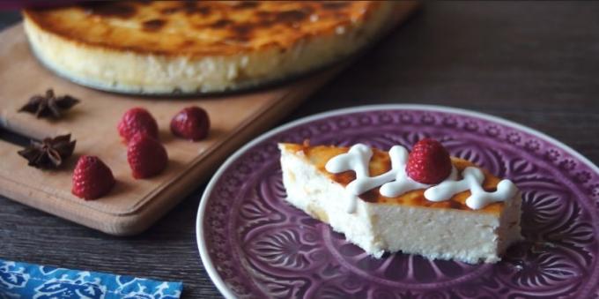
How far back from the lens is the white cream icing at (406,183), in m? 0.510 meters
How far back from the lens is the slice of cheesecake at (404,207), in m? 0.503 meters
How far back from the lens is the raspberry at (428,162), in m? 0.508 meters
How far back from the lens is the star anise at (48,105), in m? 0.638 meters
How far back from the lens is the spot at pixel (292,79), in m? 0.663 meters
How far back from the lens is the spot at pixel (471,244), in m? 0.506 meters
